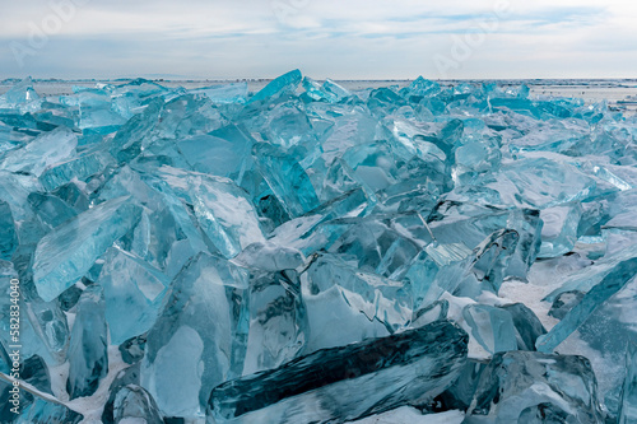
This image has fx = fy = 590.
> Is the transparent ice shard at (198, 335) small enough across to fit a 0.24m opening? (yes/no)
no
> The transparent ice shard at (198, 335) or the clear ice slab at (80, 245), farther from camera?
the clear ice slab
